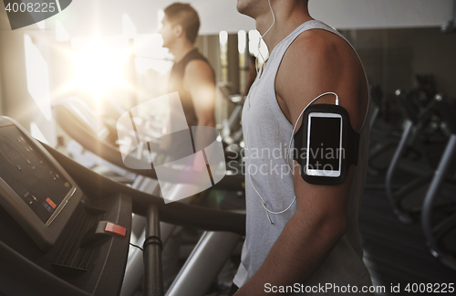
Tell me how long the smartphone screen at [324, 144] is, end to end.
[1] 22.8 centimeters
[2] 5.3 centimeters
[3] 2.6 centimeters
[4] 11.0 centimeters
[4]

What's the actual width across the smartphone screen at [324, 144]?
[1] 1.3 centimeters
[2] 2.7 centimeters
[3] 5.8 centimeters
[4] 0.6 centimeters
[3]

Depth of the smartphone in armband at [326, 144] from the viewer?
[1] 87.0 centimeters
[2] 52.9 centimeters
[1]

